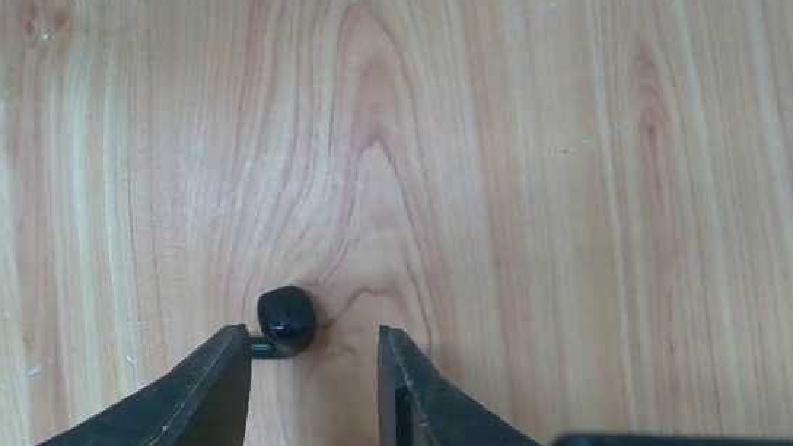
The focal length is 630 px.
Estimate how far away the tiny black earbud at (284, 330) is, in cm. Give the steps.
Actual size: about 1.8 cm
Opposite edges: (284, 287), (284, 357)
Apparent size = 357 - 287 = 70 px
Distance = focal length * actual size / apparent size = 630 * 1.8 / 70 = 16.2 cm
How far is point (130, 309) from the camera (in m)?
0.18
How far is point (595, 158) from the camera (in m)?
0.15
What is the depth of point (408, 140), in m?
0.17
